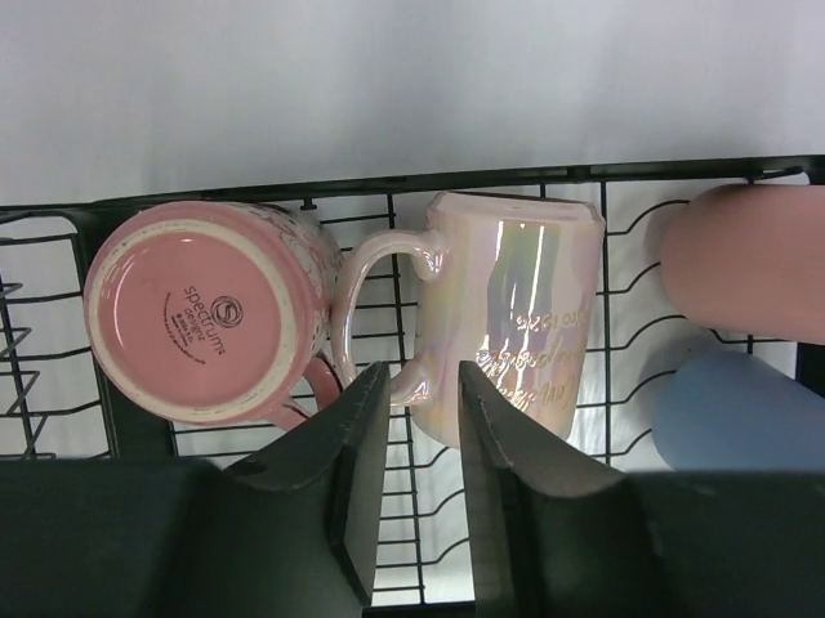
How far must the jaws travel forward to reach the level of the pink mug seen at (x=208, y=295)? The approach-axis offset between the TCP and the pink mug seen at (x=208, y=295) is 4.1 centimetres.
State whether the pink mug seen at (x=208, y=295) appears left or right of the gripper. Measured against the claw, the pink mug seen at (x=208, y=295) lies left.
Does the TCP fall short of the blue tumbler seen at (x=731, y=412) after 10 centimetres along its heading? Nope.
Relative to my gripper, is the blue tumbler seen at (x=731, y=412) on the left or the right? To bring the tool in line with the blue tumbler seen at (x=731, y=412), nudge it right.
